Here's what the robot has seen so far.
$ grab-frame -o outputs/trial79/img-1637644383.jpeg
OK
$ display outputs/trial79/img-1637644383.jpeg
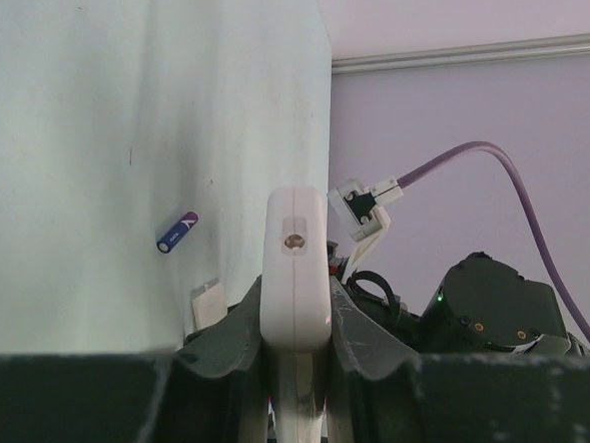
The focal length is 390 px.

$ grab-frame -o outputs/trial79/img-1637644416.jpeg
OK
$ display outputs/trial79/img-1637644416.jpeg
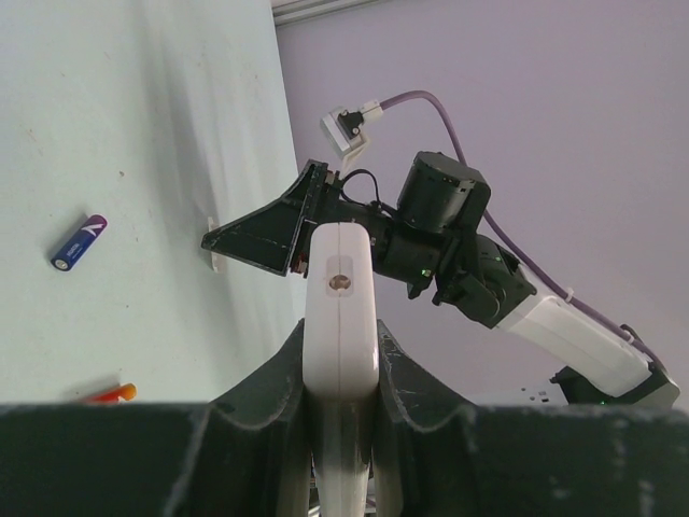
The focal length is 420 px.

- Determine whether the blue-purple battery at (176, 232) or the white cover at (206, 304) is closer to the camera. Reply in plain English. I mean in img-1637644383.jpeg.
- The blue-purple battery is nearer the lens.
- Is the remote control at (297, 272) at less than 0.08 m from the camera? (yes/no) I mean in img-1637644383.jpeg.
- no
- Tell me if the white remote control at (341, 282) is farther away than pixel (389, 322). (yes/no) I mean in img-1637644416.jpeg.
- no
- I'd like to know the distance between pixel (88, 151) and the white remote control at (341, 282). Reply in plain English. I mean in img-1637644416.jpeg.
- 0.231 m
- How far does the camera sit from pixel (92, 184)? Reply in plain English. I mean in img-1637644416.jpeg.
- About 0.258 m from the camera.
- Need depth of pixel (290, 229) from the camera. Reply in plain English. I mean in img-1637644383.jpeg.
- It's roughly 0.112 m from the lens.
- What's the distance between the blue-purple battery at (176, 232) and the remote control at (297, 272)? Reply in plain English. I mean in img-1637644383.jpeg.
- About 0.186 m, straight-line.
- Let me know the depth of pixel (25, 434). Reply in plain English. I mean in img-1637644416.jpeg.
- The camera is 0.031 m from pixel (25, 434).
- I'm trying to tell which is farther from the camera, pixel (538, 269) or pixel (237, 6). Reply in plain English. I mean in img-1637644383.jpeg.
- Pixel (538, 269) is more distant.
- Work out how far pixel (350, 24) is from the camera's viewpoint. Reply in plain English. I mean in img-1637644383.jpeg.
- Its depth is about 0.815 m.
